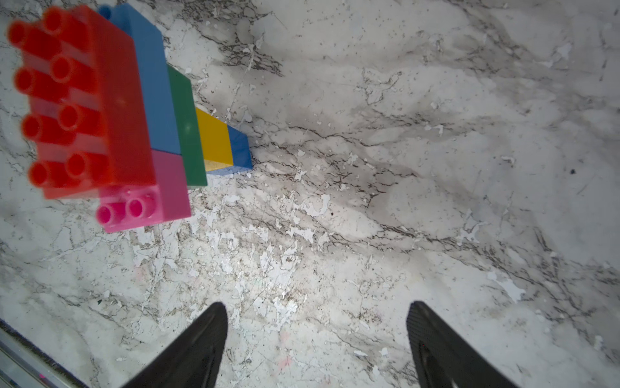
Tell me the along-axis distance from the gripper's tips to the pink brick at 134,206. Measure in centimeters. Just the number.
2.1
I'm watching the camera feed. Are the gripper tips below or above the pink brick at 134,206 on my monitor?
below
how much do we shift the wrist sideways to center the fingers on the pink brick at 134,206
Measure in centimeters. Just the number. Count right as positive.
-8.0
